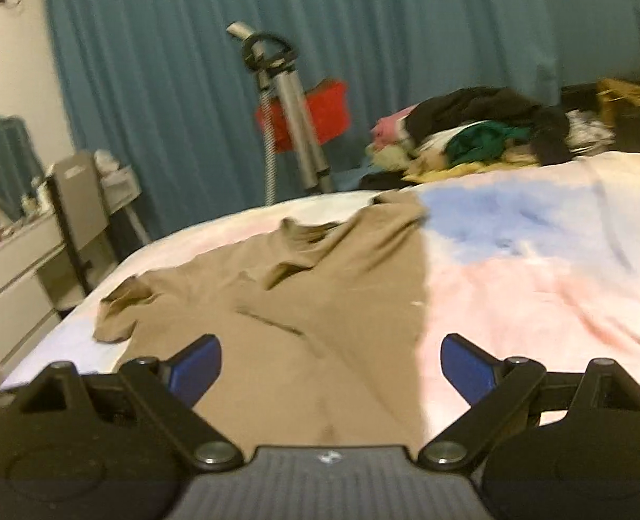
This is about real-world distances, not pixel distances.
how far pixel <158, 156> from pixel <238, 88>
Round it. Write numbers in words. Fifty-six centimetres
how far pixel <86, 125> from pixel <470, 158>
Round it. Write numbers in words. One hundred ninety-four centimetres
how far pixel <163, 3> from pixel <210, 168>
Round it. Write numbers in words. Eighty-nine centimetres
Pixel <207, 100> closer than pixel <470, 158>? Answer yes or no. No
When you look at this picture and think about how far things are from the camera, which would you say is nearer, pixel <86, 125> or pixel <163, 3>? Pixel <163, 3>
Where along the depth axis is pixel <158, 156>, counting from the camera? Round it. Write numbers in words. One hundred eighty-six centimetres
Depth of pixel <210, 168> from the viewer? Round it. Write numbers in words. One hundred eighty-six centimetres
